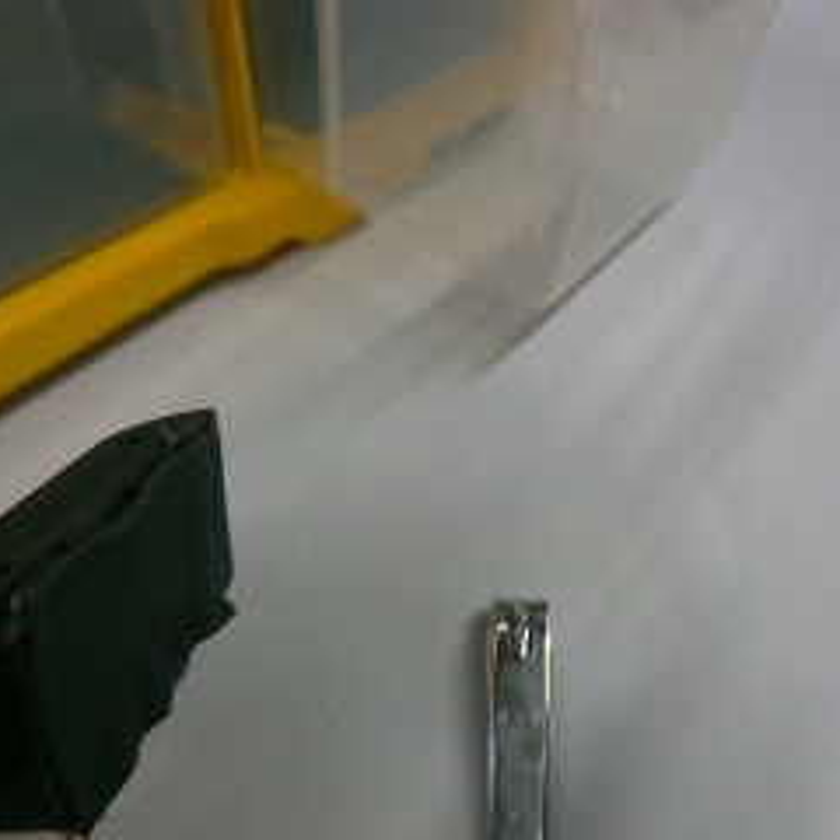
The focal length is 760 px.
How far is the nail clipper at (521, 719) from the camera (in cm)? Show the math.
Real size ≈ 1.1 cm
Opposite edges: (488, 719), (547, 719)
Size in pixels = 547 - 488 = 59 px
Depth = focal length · real size / size in pixels = 760 · 1.1 / 59 = 14.2 cm
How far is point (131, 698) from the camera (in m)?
0.075
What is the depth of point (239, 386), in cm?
19.1
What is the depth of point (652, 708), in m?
0.148
